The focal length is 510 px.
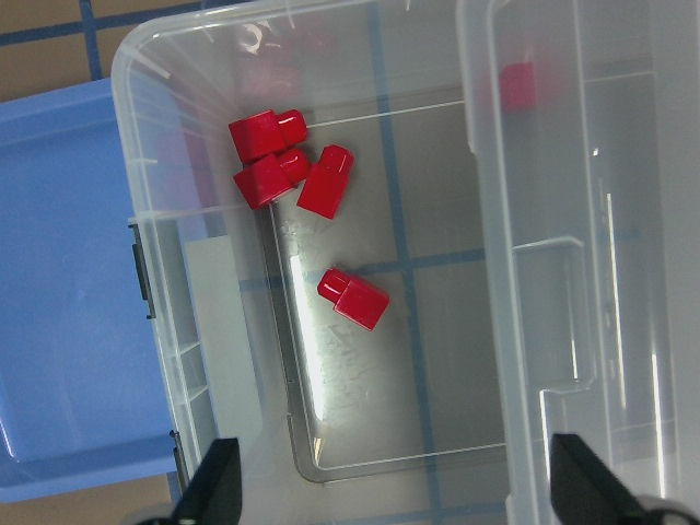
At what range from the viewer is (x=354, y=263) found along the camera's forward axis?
445 millimetres

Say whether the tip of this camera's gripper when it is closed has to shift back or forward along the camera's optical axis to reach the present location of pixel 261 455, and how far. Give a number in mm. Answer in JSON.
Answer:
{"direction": "forward", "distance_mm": 220}

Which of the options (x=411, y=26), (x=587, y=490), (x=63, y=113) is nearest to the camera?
(x=587, y=490)

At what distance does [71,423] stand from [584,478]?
18.58 inches

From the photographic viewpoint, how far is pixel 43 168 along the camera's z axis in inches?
17.19

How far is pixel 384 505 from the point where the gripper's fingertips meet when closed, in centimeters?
35.1

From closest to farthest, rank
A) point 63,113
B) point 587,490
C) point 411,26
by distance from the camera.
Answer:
point 587,490
point 411,26
point 63,113

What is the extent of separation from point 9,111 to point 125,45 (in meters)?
0.213

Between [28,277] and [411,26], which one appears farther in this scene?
[28,277]

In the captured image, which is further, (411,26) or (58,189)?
(58,189)

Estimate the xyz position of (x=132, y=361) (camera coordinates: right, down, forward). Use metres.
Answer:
(-0.197, 0.087, 0.455)

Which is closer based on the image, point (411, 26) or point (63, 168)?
point (411, 26)

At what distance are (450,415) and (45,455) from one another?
374 millimetres

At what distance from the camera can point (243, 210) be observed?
412 mm

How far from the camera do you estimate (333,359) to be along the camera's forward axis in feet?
1.492

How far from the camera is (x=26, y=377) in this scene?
459mm

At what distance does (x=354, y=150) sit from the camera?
1.420 feet

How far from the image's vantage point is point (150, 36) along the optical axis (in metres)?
0.266

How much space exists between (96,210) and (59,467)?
23.4 centimetres

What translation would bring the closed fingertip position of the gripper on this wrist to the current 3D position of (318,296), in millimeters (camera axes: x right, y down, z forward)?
(-43, -29, 289)

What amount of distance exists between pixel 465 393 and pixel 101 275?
340 mm

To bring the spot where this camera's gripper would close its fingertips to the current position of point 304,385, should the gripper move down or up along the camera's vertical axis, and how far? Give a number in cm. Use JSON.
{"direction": "down", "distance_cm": 5.2}

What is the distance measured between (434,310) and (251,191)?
0.616 feet

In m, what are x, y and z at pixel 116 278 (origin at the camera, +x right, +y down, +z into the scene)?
(-0.208, 0.012, 0.446)

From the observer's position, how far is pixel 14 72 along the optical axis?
42.8 cm

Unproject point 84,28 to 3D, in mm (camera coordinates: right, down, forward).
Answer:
(-225, -198, 424)

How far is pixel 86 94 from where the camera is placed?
40.3 centimetres
